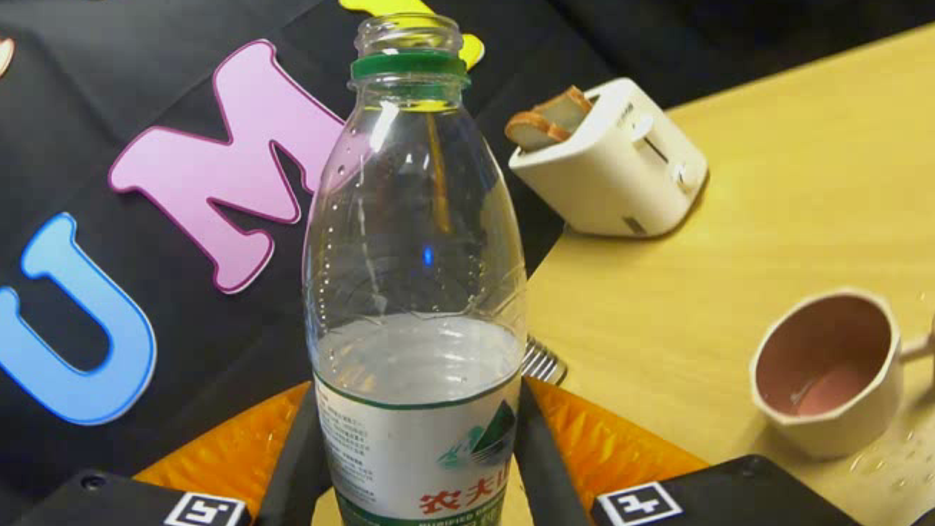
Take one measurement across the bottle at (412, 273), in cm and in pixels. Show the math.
Actual span ≈ 5.4 cm
Edges: (304, 276), (525, 271)
Span in pixels = √((525 - 304)² + (276 - 271)²) = 221 px
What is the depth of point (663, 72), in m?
0.903
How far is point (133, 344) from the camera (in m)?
0.532
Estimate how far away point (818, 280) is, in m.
0.283
